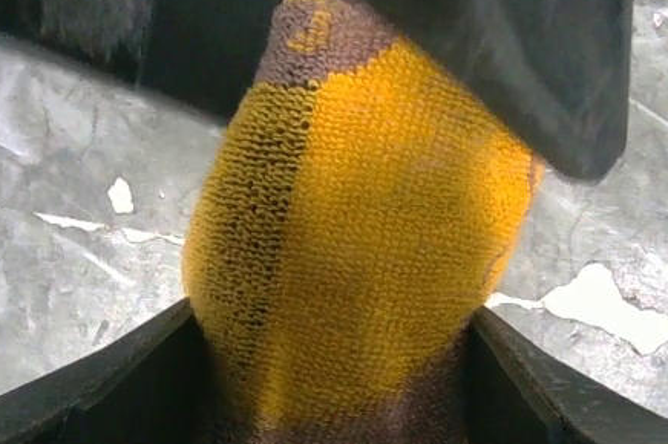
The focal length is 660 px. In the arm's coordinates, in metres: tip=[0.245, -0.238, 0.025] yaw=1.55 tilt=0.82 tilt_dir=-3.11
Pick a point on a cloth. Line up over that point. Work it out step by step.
Cloth: pixel (368, 195)
Going straight down, the gripper lands at: (332, 315)
Gap right in the picture ≈ 0.009 m
Gap up in the picture ≈ 0.027 m
Picture right, in the arm's axes = (cos(yaw), sin(yaw)) = (cos(1.55), sin(1.55)) = (0.021, 1.000)
Picture up, in the arm's axes = (-sin(yaw), cos(yaw)) = (-1.000, 0.021)
Move = gap right · picture right + gap up · picture up = 0.009 · (0.021, 1.000) + 0.027 · (-1.000, 0.021) = (-0.027, 0.010) m
Target = tip + move = (0.245, -0.238) + (-0.027, 0.010) = (0.218, -0.228) m
Distance to move = √((-0.027)² + 0.010²) = 0.029 m
Already lined up (within 0.02 m)? 0.029 ≥ 0.02, so no
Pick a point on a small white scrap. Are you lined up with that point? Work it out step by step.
Small white scrap: pixel (120, 192)
Going straight down, the gripper lands at: (332, 315)
Gap right in the picture ≈ -0.059 m
Gap up in the picture ≈ 0.027 m
Picture right, in the arm's axes = (cos(yaw), sin(yaw)) = (cos(1.55), sin(1.55)) = (0.021, 1.000)
Picture up, in the arm's axes = (-sin(yaw), cos(yaw)) = (-1.000, 0.021)
Move = gap right · picture right + gap up · picture up = -0.059 · (0.021, 1.000) + 0.027 · (-1.000, 0.021) = (-0.028, -0.058) m
Target = tip + move = (0.245, -0.238) + (-0.028, -0.058) = (0.217, -0.296) m
Distance to move = √((-0.028)² + (-0.058)²) = 0.064 m
Lined up (within 0.02 m)? 0.064 ≥ 0.02, so no
